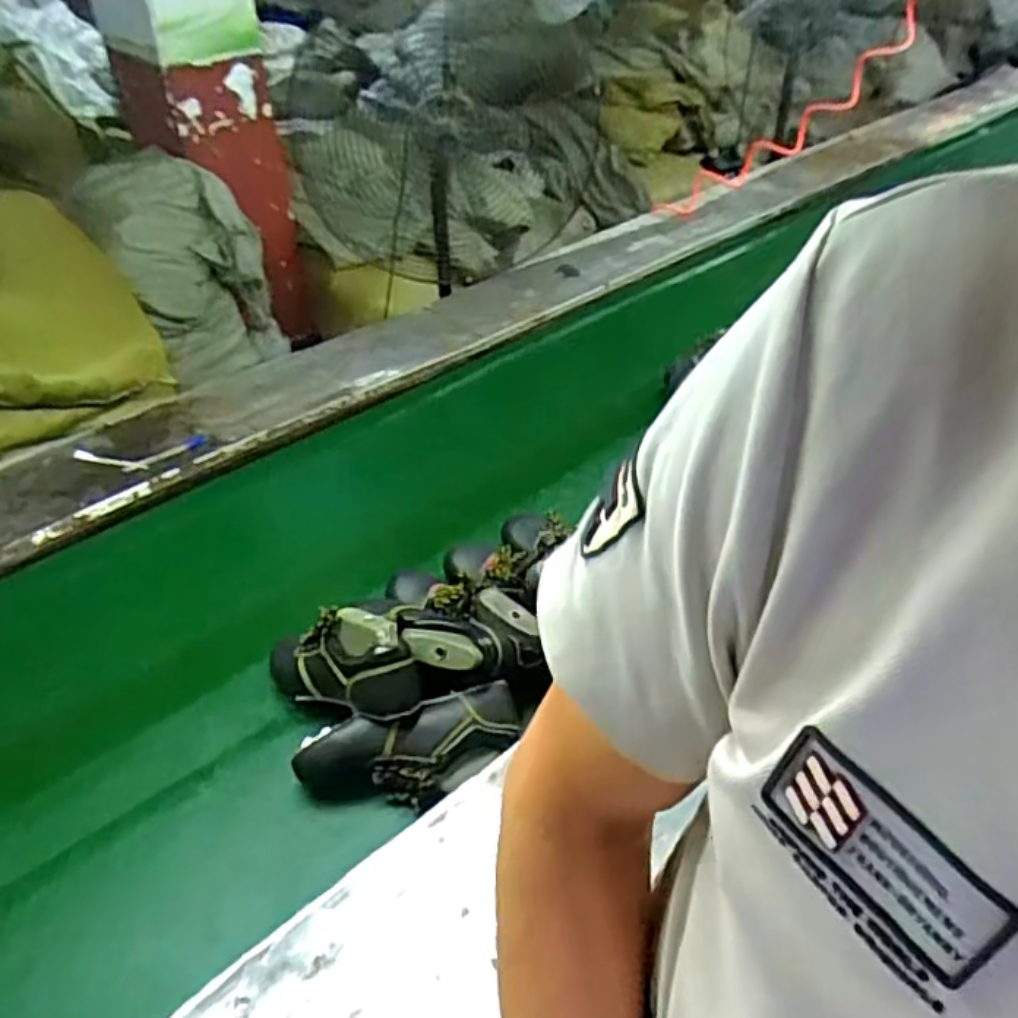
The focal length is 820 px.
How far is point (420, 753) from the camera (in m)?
0.927
